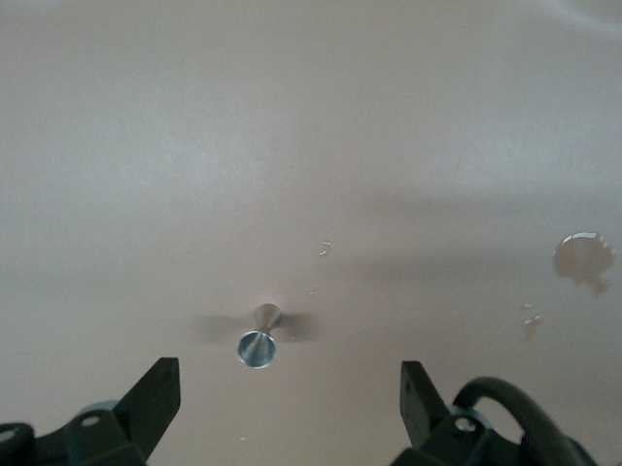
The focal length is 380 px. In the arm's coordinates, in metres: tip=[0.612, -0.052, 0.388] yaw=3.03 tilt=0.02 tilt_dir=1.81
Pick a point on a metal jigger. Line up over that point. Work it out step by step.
Metal jigger: pixel (258, 345)
Where the gripper would land: (305, 249)
Gap right in the image ≈ -0.060 m
Gap up in the image ≈ -0.107 m
Image right, in the arm's axes = (cos(yaw), sin(yaw)) = (cos(3.03), sin(3.03)) = (-0.994, 0.111)
Image up, in the arm's axes = (-sin(yaw), cos(yaw)) = (-0.111, -0.994)
Move = gap right * image right + gap up * image up = -0.060 * (-0.994, 0.111) + (-0.107) * (-0.111, -0.994) = (0.072, 0.100) m
Goal = tip + move = (0.612, -0.052) + (0.072, 0.100) = (0.684, 0.048) m
Distance to move = sqrt(0.072^2 + 0.100^2) = 0.123 m
Lined up before moving (within 0.02 m)? 0.123 >= 0.02, so no
